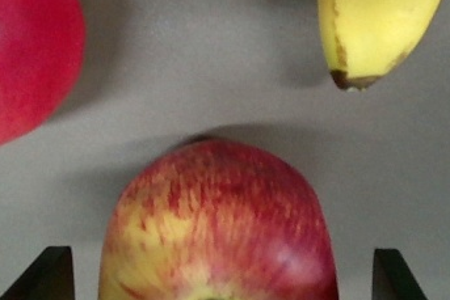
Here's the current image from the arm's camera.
Question: by how far is the apple at <219, 269> above or below the gripper axis in the wrist cam image
Report lengths in m. A rough figure will do. Just the number. Positive means up.
Answer: 0.02

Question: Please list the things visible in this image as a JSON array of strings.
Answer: ["red and yellow apple", "smooth red rounded object, partly in view", "yellow banana tip, partly in view", "two dark gripper fingertips", "grey surface"]

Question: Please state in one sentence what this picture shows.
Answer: The picture shows a red and yellow apple on a grey surface between two dark gripper fingertips, with part of a smooth red rounded object and the tip of a banana at the upper edges.

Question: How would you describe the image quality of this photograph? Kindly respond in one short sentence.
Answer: The image is slightly soft and grainy.

